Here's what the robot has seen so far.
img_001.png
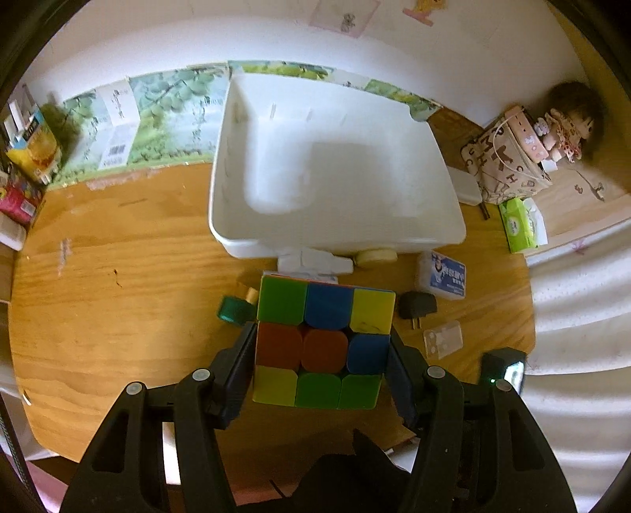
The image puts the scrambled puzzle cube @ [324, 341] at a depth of 9.0 cm.
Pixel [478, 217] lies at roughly 43.9 cm from the camera.
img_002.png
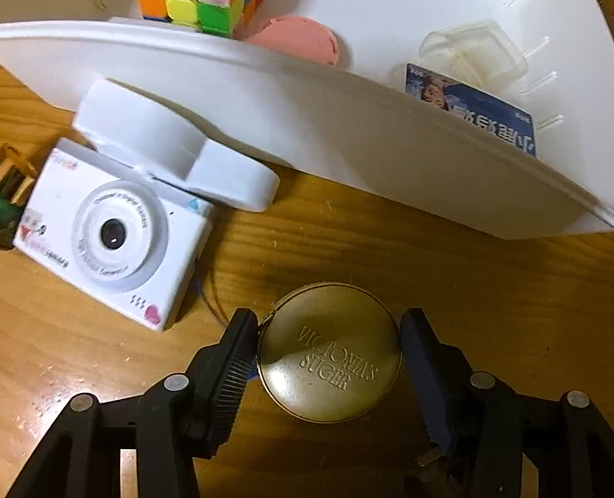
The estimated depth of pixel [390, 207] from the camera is 16.2 cm.
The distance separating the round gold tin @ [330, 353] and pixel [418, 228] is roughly 8.6 cm.
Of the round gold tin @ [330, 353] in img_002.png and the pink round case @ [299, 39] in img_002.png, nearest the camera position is the round gold tin.
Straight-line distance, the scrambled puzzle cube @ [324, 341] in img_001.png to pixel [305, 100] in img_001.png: 34.6 cm.
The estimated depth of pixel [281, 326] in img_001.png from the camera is 8.9 cm.
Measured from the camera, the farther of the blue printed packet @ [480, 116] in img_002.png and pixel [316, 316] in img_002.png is the blue printed packet @ [480, 116] in img_002.png.
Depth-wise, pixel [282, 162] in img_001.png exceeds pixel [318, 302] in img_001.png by 23.1 cm.
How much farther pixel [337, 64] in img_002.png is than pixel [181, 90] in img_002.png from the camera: 7.0 cm.
